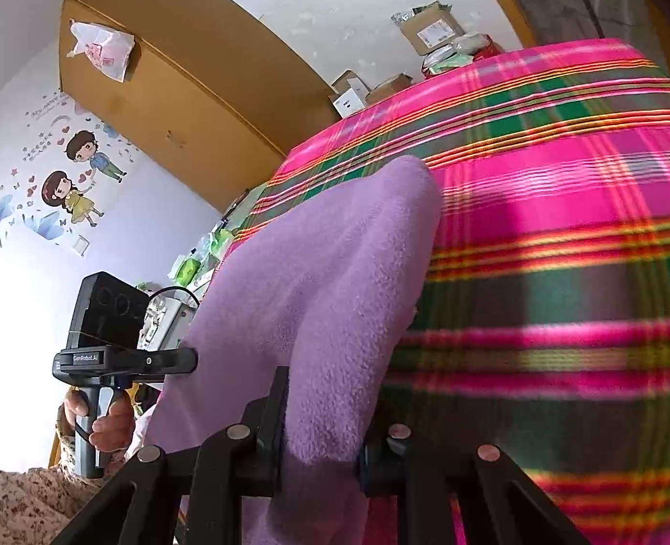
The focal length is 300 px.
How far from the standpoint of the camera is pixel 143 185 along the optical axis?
4.633ft

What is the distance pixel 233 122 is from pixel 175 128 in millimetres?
374

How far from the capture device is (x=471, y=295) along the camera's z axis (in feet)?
0.572

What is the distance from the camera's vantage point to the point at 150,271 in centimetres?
144.3

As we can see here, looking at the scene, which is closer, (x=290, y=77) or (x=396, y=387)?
(x=396, y=387)

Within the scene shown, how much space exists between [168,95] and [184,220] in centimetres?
82.1

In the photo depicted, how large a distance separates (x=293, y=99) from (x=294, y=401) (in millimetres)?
1341

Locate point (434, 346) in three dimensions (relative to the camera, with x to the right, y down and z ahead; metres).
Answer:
(0.061, 0.045, 0.172)

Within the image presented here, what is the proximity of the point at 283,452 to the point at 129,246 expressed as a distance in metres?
1.718

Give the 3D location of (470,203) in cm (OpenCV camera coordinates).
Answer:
(10.8, -5.7, 21.7)

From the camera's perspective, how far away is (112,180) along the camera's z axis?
4.202 feet

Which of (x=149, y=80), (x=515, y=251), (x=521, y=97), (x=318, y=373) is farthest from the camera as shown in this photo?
(x=149, y=80)

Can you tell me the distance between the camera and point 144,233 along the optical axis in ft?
4.669

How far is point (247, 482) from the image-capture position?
60 mm

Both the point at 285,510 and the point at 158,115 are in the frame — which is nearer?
the point at 285,510

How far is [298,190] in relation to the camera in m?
0.483

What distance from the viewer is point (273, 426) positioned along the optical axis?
78mm

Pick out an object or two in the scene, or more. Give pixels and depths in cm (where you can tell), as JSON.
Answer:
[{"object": "fleece", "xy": [321, 286]}, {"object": "plaid cover", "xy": [562, 257], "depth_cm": 14.1}, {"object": "wooden wardrobe", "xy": [167, 102], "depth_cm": 97.0}]
